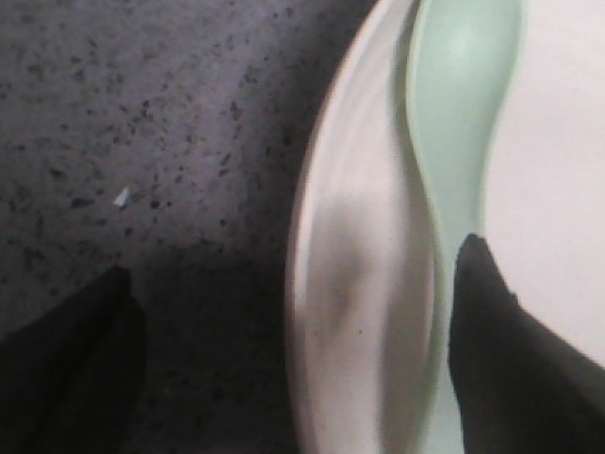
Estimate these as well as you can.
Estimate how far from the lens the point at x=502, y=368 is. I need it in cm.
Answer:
Approximately 9.4 centimetres.
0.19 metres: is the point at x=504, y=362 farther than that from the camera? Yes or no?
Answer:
no
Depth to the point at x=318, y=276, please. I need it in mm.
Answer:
Somewhere near 151 millimetres.
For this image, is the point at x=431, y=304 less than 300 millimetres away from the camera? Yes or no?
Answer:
yes
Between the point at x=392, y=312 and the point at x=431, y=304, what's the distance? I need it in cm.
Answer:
Straight line: 1.3 centimetres.
